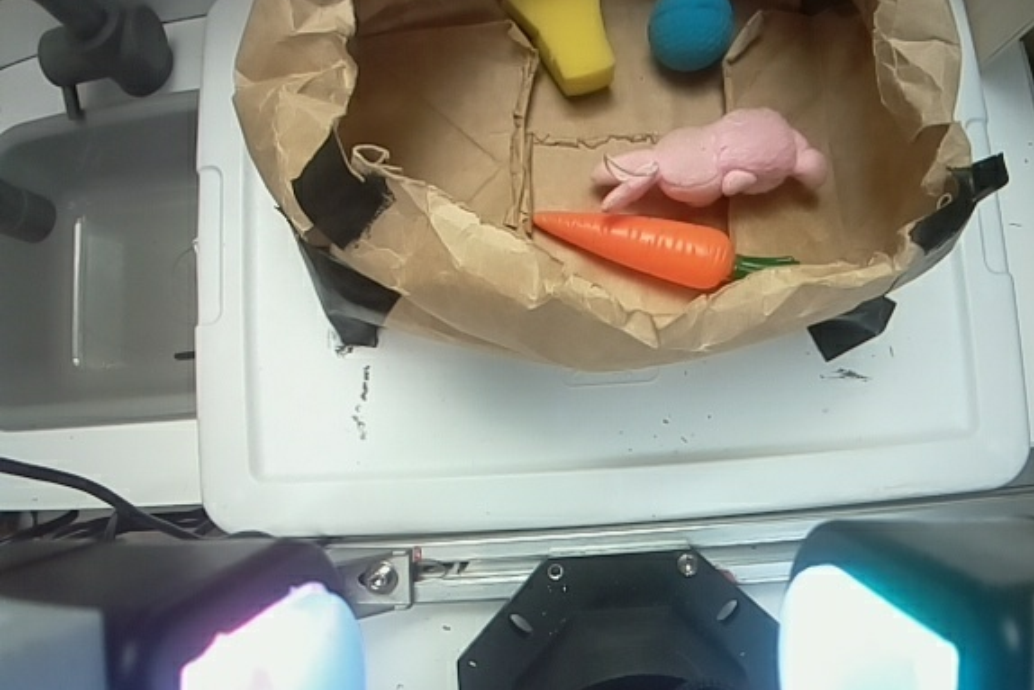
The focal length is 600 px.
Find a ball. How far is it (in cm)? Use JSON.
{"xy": [694, 26], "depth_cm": 27.1}
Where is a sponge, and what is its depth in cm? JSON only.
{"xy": [562, 27], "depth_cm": 27.8}
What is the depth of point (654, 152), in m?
0.275
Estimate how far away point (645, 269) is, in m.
0.283
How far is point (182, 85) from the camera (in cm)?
33.3
